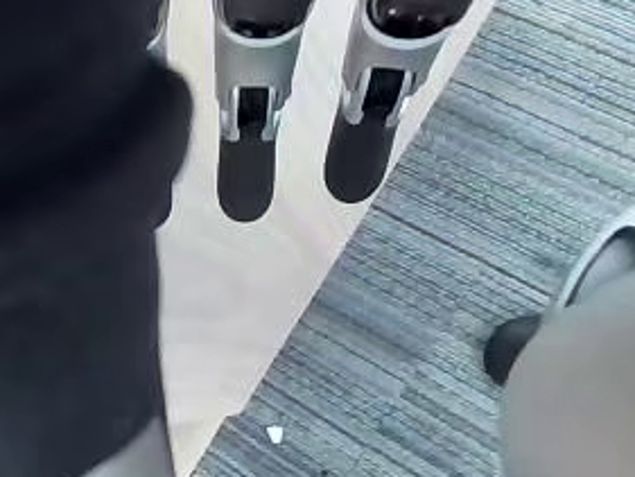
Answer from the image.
From the camera, how far is the surface at (242, 116)? I need it in cm. A rough figure will do. Just the number. 17
I'd like the distance from the camera to the surface at (502, 12). I need it in cm. A rough figure will do. Just the number. 65
Please verify whether the lens is less than 90 centimeters from the surface at (419, 200). Yes.
What depth does the camera see the surface at (202, 471) at? I need it in cm. A rough figure will do. Just the number. 60
